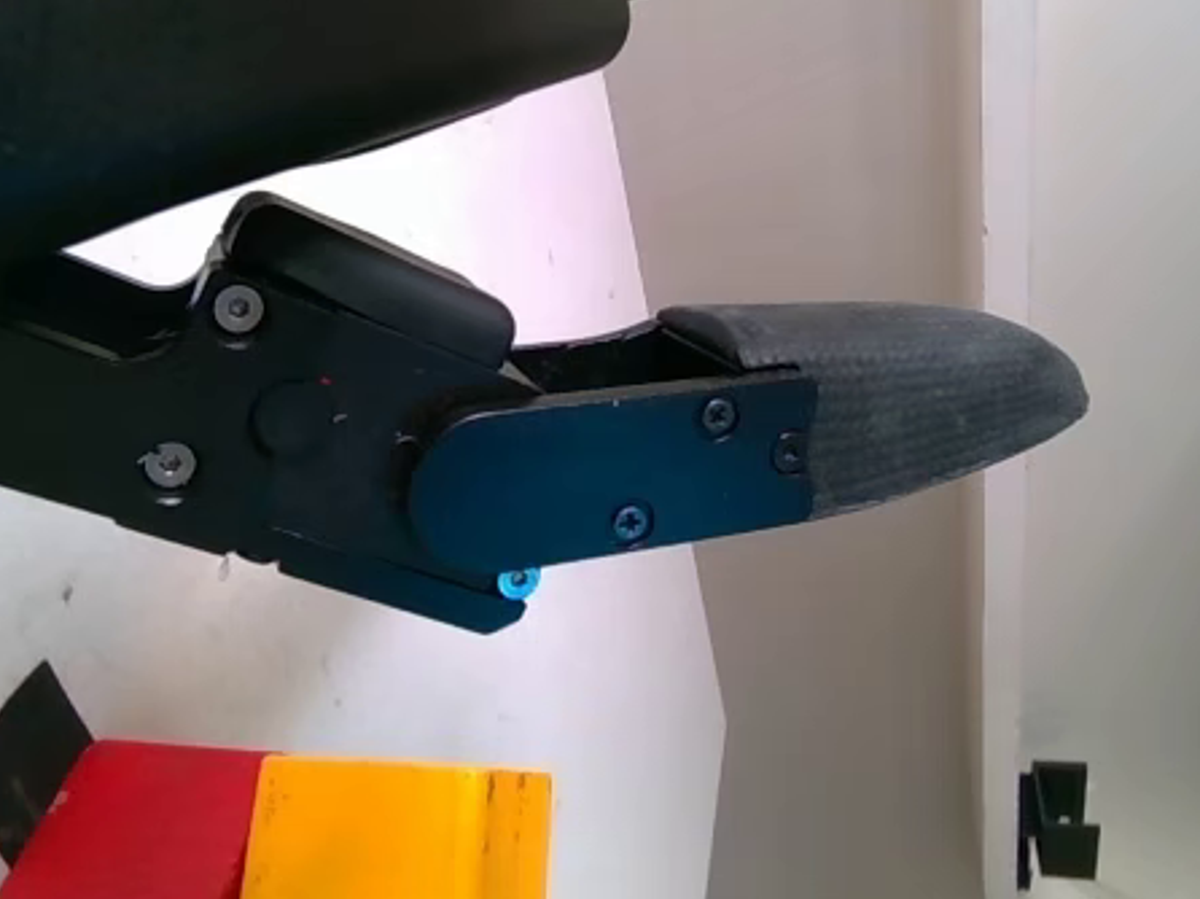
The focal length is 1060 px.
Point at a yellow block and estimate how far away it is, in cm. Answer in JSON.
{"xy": [369, 851], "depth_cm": 15.9}
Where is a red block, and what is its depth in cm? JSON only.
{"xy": [130, 862], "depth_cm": 16.5}
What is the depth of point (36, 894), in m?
0.164
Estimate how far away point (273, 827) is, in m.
0.163
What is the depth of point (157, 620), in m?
0.209
